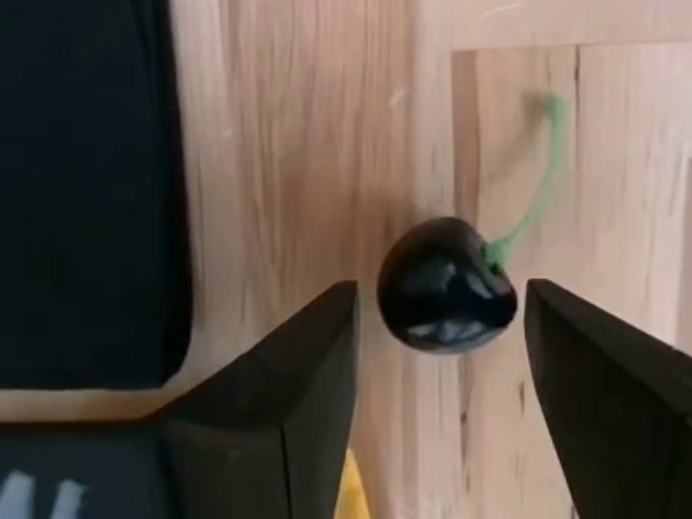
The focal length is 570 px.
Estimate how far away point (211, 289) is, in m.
0.12
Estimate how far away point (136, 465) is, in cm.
3.6
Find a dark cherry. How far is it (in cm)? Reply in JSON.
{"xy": [445, 293], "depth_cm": 10.0}
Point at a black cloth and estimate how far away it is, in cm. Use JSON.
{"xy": [11, 286], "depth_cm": 10.7}
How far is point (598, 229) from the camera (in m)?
0.12
